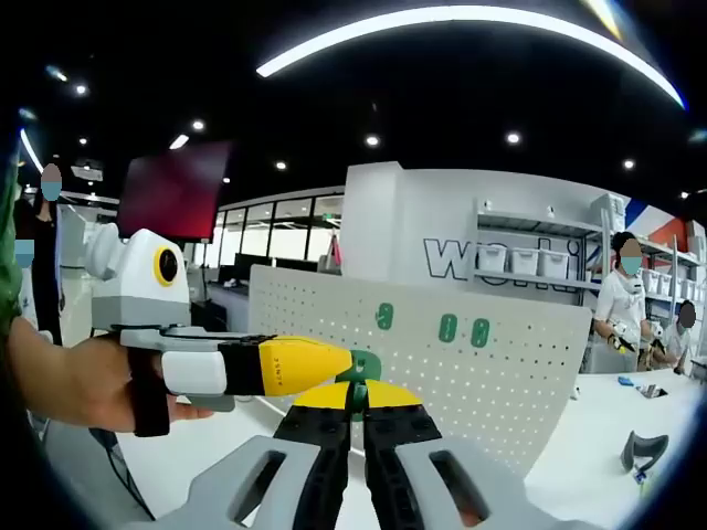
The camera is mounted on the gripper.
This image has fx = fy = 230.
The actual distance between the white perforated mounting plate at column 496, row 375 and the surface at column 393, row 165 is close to 9.3 feet.
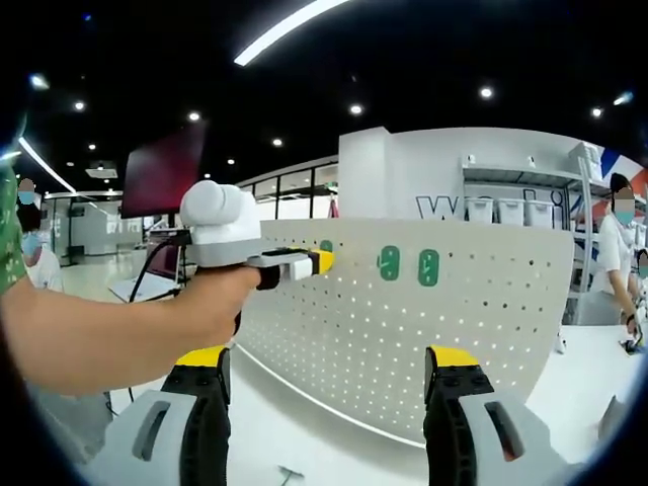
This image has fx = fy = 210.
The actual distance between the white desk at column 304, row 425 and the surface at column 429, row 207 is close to 8.6 feet.
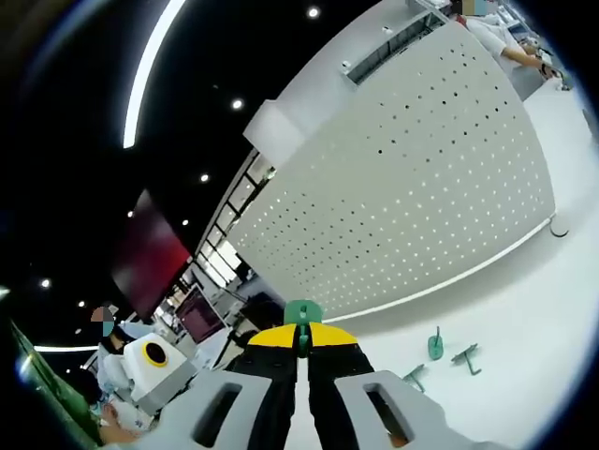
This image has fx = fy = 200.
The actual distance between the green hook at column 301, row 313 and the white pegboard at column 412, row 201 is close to 0.8 feet.
